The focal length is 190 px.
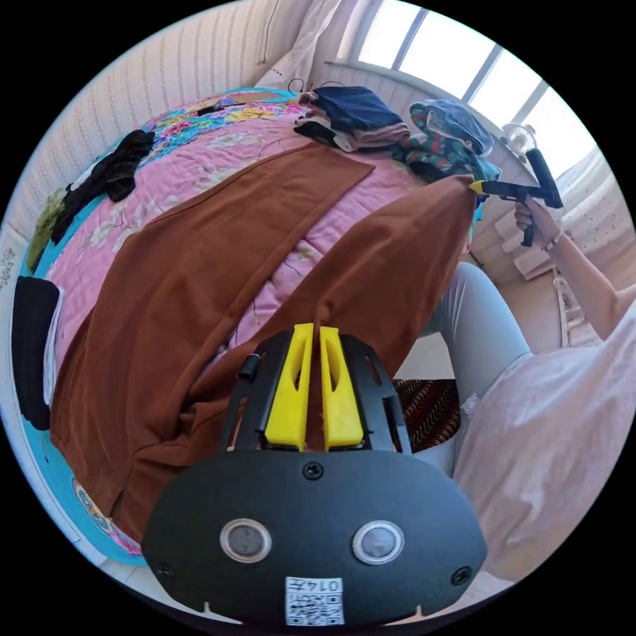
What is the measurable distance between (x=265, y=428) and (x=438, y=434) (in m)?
0.42

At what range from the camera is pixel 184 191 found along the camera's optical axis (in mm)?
263

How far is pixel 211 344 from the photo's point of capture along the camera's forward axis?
202mm

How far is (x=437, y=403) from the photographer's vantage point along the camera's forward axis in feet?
1.27

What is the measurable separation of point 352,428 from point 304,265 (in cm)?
23.7

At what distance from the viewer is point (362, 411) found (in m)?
0.07

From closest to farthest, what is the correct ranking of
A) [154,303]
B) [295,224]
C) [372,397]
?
1. [372,397]
2. [154,303]
3. [295,224]

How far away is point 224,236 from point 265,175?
17.9 cm

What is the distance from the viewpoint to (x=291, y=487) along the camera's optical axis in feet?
0.13

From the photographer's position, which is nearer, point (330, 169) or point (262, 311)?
point (262, 311)

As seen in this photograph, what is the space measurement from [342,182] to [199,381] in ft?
1.39

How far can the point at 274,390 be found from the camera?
0.250 feet

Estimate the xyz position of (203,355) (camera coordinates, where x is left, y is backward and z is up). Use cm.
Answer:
(14.1, -19.6, -3.7)

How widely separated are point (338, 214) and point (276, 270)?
158 mm

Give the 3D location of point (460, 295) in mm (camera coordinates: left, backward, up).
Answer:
(-322, -358, 69)

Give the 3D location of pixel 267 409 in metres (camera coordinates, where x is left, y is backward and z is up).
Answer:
(0.021, -0.068, -0.034)

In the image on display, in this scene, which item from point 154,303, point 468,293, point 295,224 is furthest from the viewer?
point 468,293

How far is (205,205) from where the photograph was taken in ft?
0.85

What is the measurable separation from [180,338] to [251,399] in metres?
0.19

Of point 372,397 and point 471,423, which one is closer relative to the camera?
point 372,397

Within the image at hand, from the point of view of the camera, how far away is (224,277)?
0.23m

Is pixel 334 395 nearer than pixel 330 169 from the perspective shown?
Yes

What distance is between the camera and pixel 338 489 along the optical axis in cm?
4.1
